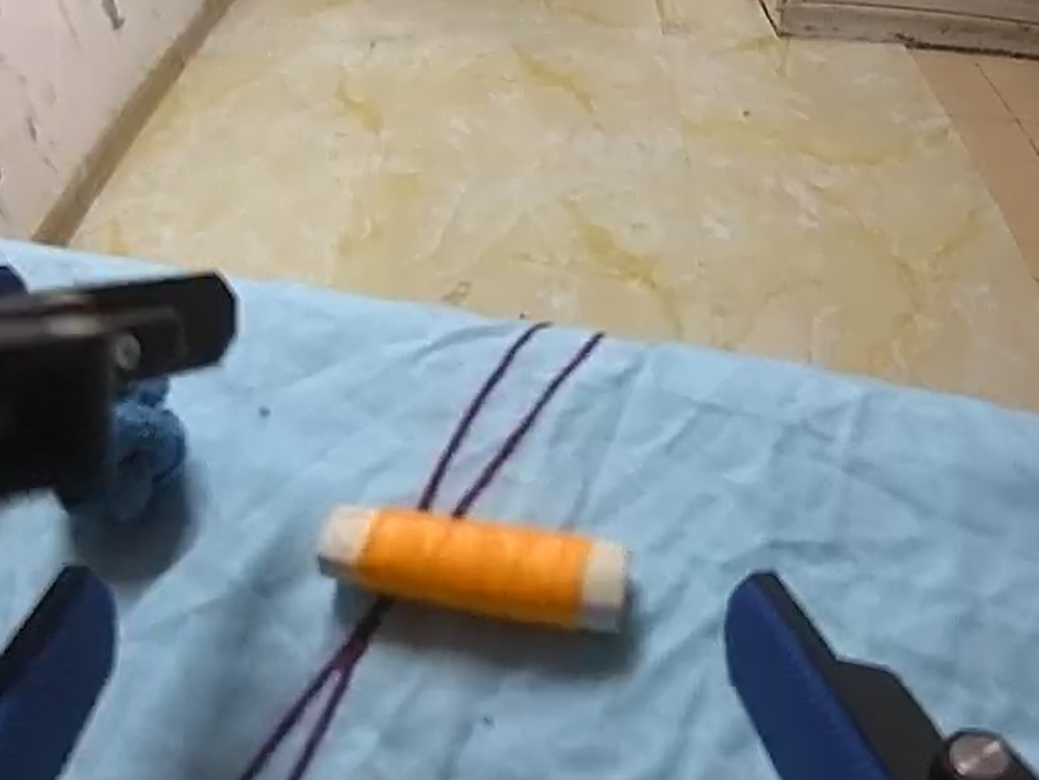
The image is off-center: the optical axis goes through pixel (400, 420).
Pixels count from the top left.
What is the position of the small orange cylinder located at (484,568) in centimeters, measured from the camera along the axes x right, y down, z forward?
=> [1.2, 3.7, 15.0]
